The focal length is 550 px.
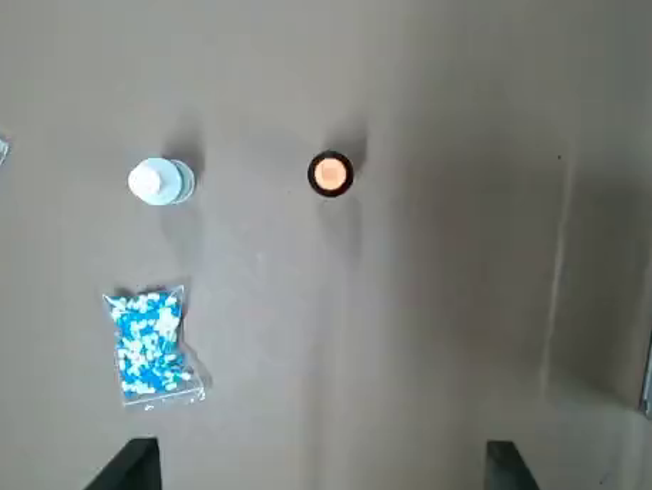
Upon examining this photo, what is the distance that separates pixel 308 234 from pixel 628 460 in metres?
0.478

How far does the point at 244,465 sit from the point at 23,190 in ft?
1.289

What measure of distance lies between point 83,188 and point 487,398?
0.512 metres

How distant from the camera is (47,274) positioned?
2.036ft

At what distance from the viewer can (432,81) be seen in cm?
59.3

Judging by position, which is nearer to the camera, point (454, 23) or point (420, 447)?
point (454, 23)

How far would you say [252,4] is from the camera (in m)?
0.586

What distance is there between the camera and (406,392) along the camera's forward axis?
0.634 metres

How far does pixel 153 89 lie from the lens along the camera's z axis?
23.48 inches

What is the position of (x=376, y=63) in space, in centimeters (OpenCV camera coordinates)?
(5.4, -19.2, 59.1)

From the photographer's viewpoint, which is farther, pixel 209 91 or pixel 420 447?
pixel 420 447

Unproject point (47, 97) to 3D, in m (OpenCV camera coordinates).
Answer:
(-0.291, -0.154, 0.598)

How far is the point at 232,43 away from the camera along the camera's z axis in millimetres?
590

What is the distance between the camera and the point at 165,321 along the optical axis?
61.1 cm

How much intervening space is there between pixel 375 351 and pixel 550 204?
25.8cm

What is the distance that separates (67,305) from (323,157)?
0.337 metres

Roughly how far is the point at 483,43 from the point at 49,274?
533 mm

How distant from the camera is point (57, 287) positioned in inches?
24.49

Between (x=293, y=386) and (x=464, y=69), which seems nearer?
(x=464, y=69)

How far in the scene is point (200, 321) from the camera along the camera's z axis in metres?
0.626

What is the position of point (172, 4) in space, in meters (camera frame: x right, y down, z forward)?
(-0.157, -0.247, 0.586)
